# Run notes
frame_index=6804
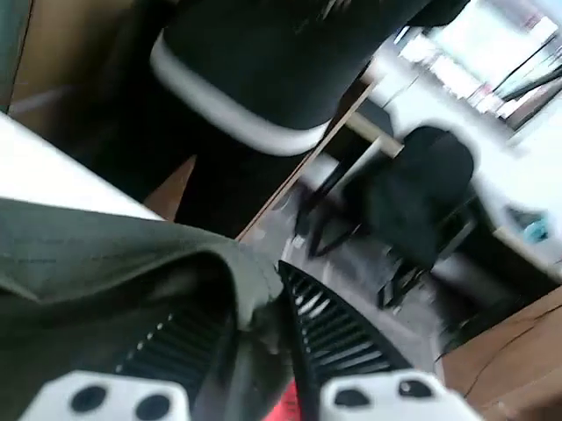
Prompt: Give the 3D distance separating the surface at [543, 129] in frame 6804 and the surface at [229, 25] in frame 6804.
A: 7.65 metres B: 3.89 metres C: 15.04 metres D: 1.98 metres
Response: D: 1.98 metres

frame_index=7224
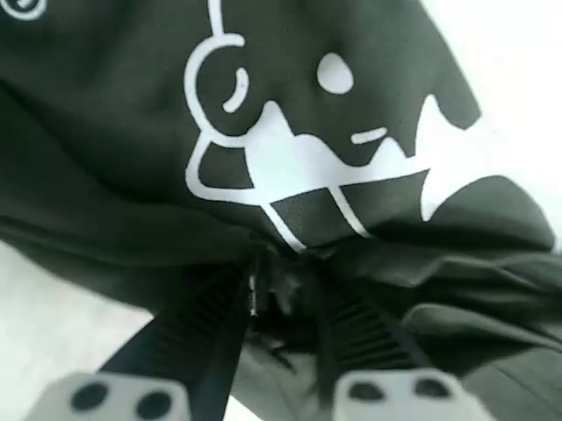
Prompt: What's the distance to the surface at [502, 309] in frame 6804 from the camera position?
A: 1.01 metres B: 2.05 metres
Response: B: 2.05 metres

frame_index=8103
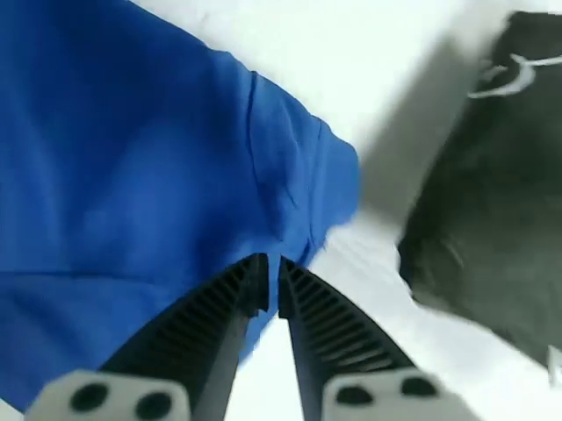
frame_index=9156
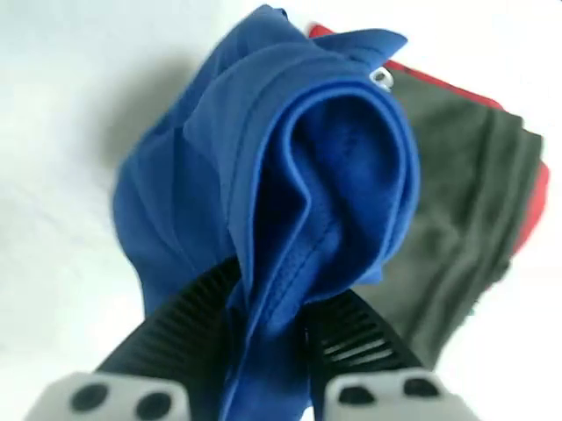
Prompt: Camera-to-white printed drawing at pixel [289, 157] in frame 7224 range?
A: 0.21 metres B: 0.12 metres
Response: B: 0.12 metres

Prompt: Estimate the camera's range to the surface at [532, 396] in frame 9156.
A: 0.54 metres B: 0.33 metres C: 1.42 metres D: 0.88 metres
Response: B: 0.33 metres

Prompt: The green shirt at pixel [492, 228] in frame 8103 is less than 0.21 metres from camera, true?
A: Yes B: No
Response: A: Yes

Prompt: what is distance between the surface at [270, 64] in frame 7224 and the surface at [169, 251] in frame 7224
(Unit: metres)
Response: 0.06 metres.

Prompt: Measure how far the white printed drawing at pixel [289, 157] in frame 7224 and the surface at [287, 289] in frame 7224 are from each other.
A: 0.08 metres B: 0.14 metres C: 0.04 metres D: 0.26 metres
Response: C: 0.04 metres

